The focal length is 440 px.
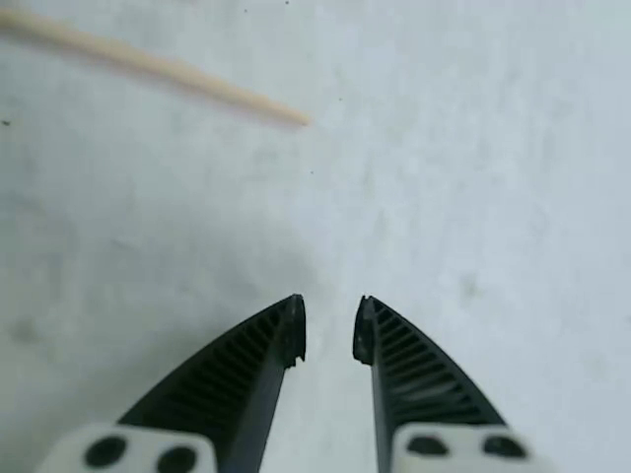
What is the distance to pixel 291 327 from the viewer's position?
0.117m

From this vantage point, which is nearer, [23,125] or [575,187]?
[23,125]

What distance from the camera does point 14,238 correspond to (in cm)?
13.7

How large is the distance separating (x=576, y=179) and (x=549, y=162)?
17mm

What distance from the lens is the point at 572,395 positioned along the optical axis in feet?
0.705

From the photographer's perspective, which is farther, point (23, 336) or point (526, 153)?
point (526, 153)

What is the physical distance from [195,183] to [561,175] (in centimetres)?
16.8

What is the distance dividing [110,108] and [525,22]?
0.599 ft

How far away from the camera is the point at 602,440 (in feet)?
0.728

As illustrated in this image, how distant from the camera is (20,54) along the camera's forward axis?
0.140 metres

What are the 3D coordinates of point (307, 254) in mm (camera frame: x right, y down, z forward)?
(-8, 7, 167)

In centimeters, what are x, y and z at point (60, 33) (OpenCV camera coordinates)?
(-8.6, -6.6, 14.4)

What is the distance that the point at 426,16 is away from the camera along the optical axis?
18.8 cm

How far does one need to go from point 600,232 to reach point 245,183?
0.176 metres

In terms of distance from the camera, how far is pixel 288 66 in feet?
0.546

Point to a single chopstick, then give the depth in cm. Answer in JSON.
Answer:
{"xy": [149, 64], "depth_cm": 15.1}

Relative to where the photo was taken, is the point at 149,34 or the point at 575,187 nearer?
the point at 149,34

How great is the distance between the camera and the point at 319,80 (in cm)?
17.0
